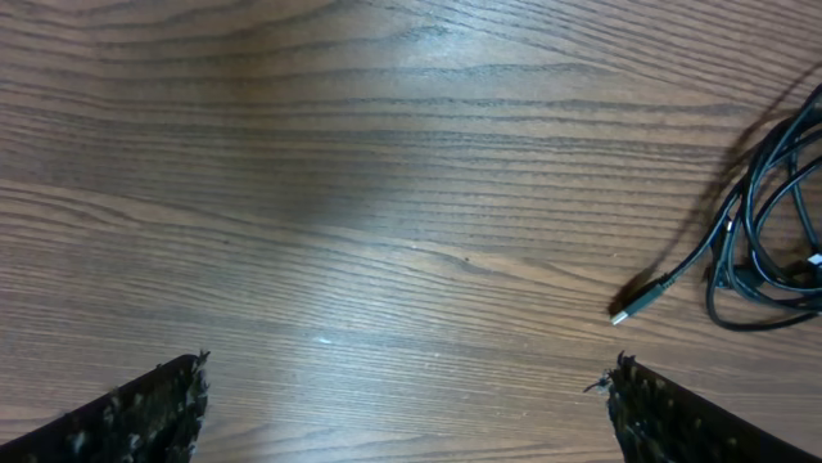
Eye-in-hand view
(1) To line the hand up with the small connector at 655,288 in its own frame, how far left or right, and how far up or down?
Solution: Right: 16.9 cm; down: 8.9 cm.
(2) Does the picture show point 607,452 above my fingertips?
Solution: Nope.
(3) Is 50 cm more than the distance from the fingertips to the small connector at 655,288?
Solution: Yep.
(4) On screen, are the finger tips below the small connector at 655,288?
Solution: Yep.
